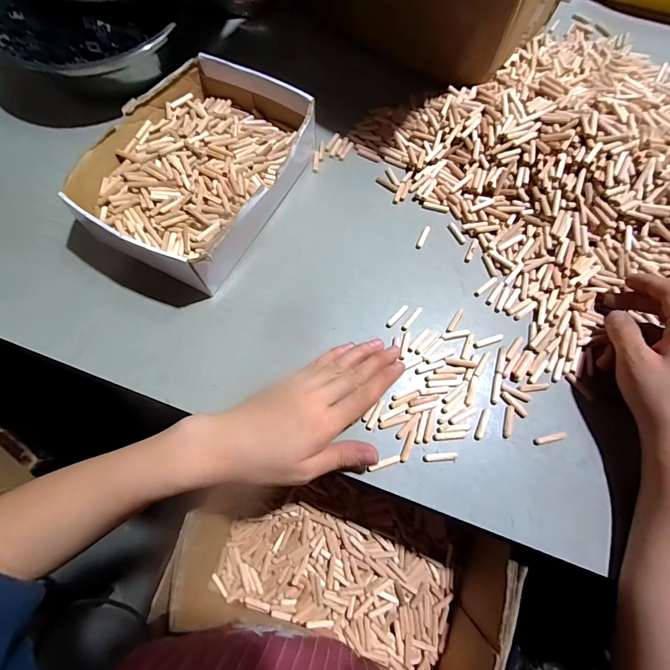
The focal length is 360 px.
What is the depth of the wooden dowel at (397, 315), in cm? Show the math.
Edges: (386, 327), (407, 305)
Real span ≈ 3.1 cm
Apparent span = sqrt((407 - 386)^2 + (327 - 305)^2) = 30 px
Distance from the camera = focal length * real span / apparent span = 360 * 3.1 / 30 = 37.2 cm
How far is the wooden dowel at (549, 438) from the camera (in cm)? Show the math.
Edges: (533, 443), (566, 434)
Real span ≈ 3.1 cm
Apparent span = sqrt((566 - 533)^2 + (443 - 434)^2) = 34 px
Distance from the camera = focal length * real span / apparent span = 360 * 3.1 / 34 = 32.8 cm
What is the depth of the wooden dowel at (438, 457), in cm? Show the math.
Edges: (422, 458), (458, 456)
Real span ≈ 3.2 cm
Apparent span = sqrt((458 - 422)^2 + (458 - 456)^2) = 36 px
Distance from the camera = focal length * real span / apparent span = 360 * 3.2 / 36 = 32.0 cm
